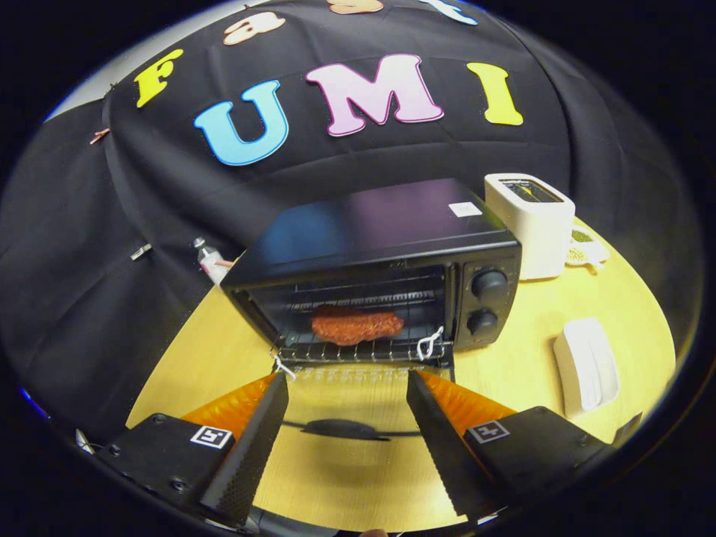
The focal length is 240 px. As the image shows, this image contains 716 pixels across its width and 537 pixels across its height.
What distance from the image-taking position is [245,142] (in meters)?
0.628

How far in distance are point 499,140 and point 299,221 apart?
72.1 cm

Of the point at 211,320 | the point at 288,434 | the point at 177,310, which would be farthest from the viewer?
the point at 177,310

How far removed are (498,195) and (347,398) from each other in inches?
17.84

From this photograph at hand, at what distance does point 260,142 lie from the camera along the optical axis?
63.2 cm

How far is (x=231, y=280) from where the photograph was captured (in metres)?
0.252

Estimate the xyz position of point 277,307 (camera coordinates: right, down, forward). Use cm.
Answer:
(-11.8, 6.6, 34.3)

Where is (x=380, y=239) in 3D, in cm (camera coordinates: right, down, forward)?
(2.2, -3.2, 23.8)

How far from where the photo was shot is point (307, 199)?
0.763 metres

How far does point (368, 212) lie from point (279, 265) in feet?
0.451

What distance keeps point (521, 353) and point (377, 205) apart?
0.305 metres

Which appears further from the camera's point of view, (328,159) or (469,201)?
(328,159)

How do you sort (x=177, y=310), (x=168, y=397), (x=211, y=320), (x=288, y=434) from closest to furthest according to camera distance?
(x=288, y=434), (x=168, y=397), (x=211, y=320), (x=177, y=310)

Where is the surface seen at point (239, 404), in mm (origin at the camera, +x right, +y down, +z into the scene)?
(-58, 78, 93)

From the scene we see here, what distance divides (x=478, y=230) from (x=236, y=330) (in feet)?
1.594

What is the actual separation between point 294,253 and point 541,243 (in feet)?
1.206

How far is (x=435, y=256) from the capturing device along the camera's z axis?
0.663 feet

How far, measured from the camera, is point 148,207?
67.6 centimetres

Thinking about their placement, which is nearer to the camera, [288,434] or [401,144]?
[288,434]

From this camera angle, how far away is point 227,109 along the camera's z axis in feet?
1.777

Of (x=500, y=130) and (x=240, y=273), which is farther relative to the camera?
(x=500, y=130)

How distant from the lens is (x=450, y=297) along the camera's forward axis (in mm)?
232

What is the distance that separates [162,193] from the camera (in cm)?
67.4
